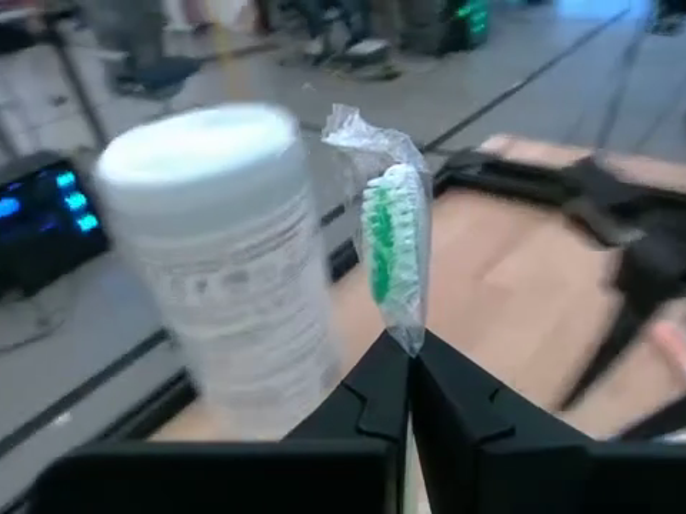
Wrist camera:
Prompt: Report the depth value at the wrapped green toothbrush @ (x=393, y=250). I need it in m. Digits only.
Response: 0.10

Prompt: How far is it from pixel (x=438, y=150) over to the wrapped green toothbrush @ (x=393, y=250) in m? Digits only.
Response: 2.80

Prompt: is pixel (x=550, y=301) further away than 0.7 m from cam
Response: No

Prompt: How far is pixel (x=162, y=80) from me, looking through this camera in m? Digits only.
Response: 3.35

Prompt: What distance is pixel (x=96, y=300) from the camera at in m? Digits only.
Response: 2.05

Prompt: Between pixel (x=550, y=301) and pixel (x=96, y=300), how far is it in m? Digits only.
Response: 2.08

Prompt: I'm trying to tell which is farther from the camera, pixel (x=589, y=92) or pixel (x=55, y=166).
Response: pixel (x=589, y=92)

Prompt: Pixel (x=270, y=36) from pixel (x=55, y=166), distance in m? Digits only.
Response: 3.53

